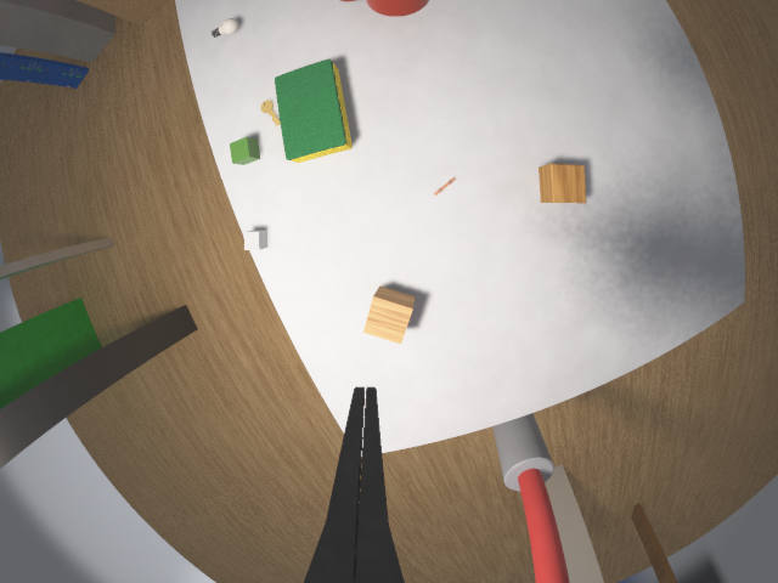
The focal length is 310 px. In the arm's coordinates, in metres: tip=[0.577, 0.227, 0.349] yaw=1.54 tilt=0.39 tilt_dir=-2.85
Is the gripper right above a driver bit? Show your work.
Driver bit: pixel (444, 186)
Spot straight below the gripper: (408, 268)
Offset right in the picture ≈ 0.040 m
Offset up in the picture ≈ 0.099 m
Picture right, in the arm's axes = (cos(yaw), sin(yaw)) = (cos(1.54), sin(1.54)) = (0.031, 1.000)
Picture up, in the arm's axes = (-sin(yaw), cos(yaw)) = (-1.000, 0.031)
Move = offset right × picture right + offset up × picture up = 0.040 × (0.031, 1.000) + 0.099 × (-1.000, 0.031) = (-0.098, 0.043) m
Target = tip + move = (0.577, 0.227) + (-0.098, 0.043) = (0.479, 0.270) m
Distance to move = √((-0.098)² + 0.043²) = 0.107 m
Lined up (within 0.02 m)? 0.107 ≥ 0.02, so no
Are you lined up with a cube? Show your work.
Cube: pixel (389, 315)
Spot straight below the gripper: (408, 268)
Offset right in the picture ≈ -0.018 m
Offset up in the picture ≈ -0.045 m
Picture right, in the arm's axes = (cos(yaw), sin(yaw)) = (cos(1.54), sin(1.54)) = (0.031, 1.000)
Picture up, in the arm's axes = (-sin(yaw), cos(yaw)) = (-1.000, 0.031)
Move = offset right × picture right + offset up × picture up = -0.018 × (0.031, 1.000) + (-0.045) × (-1.000, 0.031) = (0.044, -0.019) m
Target = tip + move = (0.577, 0.227) + (0.044, -0.019) = (0.621, 0.208) m
Distance to move = √(0.044² + (-0.019)²) = 0.048 m
Lined up (within 0.02 m)? 0.048 ≥ 0.02, so no
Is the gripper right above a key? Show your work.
Key: pixel (270, 111)
Spot straight below the gripper: (408, 268)
Offset right in the picture ≈ -0.181 m
Offset up in the picture ≈ 0.210 m
Picture right, in the arm's axes = (cos(yaw), sin(yaw)) = (cos(1.54), sin(1.54)) = (0.031, 1.000)
Picture up, in the arm's axes = (-sin(yaw), cos(yaw)) = (-1.000, 0.031)
Move = offset right × picture right + offset up × picture up = -0.181 × (0.031, 1.000) + 0.210 × (-1.000, 0.031) = (-0.216, -0.174) m
Target = tip + move = (0.577, 0.227) + (-0.216, -0.174) = (0.361, 0.053) m
Distance to move = √((-0.216)² + (-0.174)²) = 0.277 m
Lined up (within 0.02 m)? 0.277 ≥ 0.02, so no
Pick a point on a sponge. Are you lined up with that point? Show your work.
Sponge: pixel (313, 112)
Spot straight below the gripper: (408, 268)
Offset right in the picture ≈ -0.108 m
Offset up in the picture ≈ 0.188 m
Picture right, in the arm's axes = (cos(yaw), sin(yaw)) = (cos(1.54), sin(1.54)) = (0.031, 1.000)
Picture up, in the arm's axes = (-sin(yaw), cos(yaw)) = (-1.000, 0.031)
Move = offset right × picture right + offset up × picture up = -0.108 × (0.031, 1.000) + 0.188 × (-1.000, 0.031) = (-0.191, -0.102) m
Target = tip + move = (0.577, 0.227) + (-0.191, -0.102) = (0.386, 0.125) m
Distance to move = √((-0.191)² + (-0.102)²) = 0.217 m
Lined up (within 0.02 m)? 0.217 ≥ 0.02, so no
